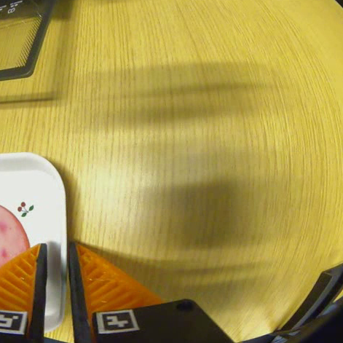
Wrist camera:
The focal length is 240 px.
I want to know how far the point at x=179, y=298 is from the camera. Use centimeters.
15.4 centimeters.
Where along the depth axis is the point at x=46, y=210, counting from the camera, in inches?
5.6 inches.
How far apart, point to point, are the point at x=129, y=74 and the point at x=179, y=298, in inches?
7.8 inches.
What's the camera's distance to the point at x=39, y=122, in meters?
0.155 meters.
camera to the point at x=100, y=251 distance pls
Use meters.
0.151 meters.
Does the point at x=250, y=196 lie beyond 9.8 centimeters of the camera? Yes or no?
Yes.
